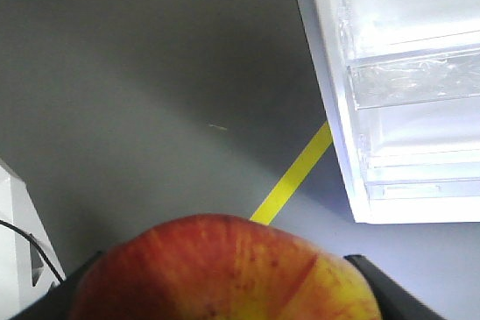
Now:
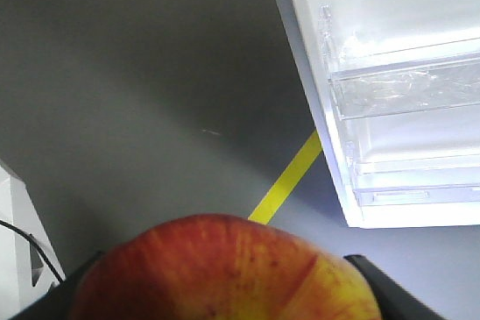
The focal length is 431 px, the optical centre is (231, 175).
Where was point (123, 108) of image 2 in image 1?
[129, 103]
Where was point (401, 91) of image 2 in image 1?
[418, 80]
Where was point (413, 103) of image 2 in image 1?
[431, 92]
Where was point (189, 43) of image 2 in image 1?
[196, 38]
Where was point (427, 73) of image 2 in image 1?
[445, 61]
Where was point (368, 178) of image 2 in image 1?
[378, 172]
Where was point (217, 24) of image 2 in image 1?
[224, 19]
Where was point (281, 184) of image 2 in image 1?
[287, 180]
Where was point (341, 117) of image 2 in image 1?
[356, 106]
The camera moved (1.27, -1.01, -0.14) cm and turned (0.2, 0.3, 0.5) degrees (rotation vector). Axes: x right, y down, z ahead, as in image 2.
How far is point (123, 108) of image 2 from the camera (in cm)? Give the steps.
Same point in image 1: (129, 103)
Lens distortion: small
With the camera's turn undone = (129, 103) rotated by (-0.2, -0.3, -0.5) degrees = (126, 105)
Disparity in x = 126 - 123 = 3 px, too small to triangulate
Depth ≈ 153.3 cm
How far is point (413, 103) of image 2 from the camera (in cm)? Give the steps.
Same point in image 1: (431, 92)
Lens distortion: small
With the camera's turn undone = (431, 92) rotated by (-0.2, -0.3, -0.5) degrees = (427, 92)
Disparity in x = 427 - 413 = 14 px
Pixels from centre = 427 - 231 = 196 px
Depth = (focal length × move right - pixels from centre × move ahead) / disparity = (431 × 1.27 - 196 × (-0.14)) / 14 = (547.37 - (-27.44)) / 14 = 574.81 / 14 = 41.1 cm
